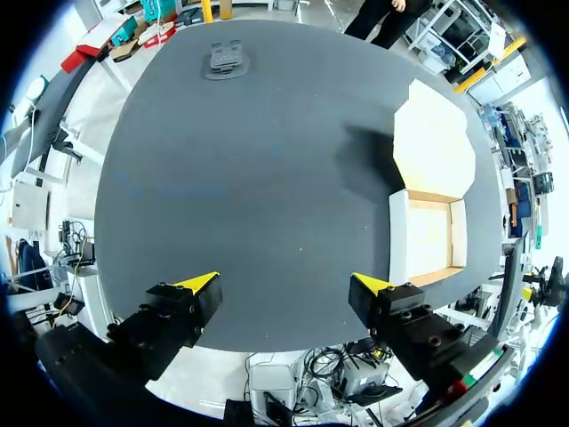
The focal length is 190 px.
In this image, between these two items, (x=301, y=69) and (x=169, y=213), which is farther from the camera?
(x=301, y=69)

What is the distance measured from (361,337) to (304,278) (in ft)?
0.500

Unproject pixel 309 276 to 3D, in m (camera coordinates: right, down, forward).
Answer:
(0.032, 0.089, 0.237)

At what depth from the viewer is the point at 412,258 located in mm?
257

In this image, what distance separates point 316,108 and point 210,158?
0.598ft

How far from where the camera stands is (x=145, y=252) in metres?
0.210

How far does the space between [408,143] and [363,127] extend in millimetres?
91

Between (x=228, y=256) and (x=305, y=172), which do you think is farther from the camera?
(x=305, y=172)

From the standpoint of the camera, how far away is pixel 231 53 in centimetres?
24.8

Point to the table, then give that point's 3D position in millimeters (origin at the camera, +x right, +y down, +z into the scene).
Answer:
(267,177), at (-25, -41, 245)

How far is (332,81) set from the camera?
284 millimetres

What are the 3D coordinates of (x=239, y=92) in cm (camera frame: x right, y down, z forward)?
(-7.5, -18.8, 25.7)

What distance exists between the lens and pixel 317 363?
2.620 feet

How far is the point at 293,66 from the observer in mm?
278

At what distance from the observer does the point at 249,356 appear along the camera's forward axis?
0.796 meters

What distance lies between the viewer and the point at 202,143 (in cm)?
24.0

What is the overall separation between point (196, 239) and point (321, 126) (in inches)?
9.56

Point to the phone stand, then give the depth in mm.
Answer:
(226,59), 245 mm
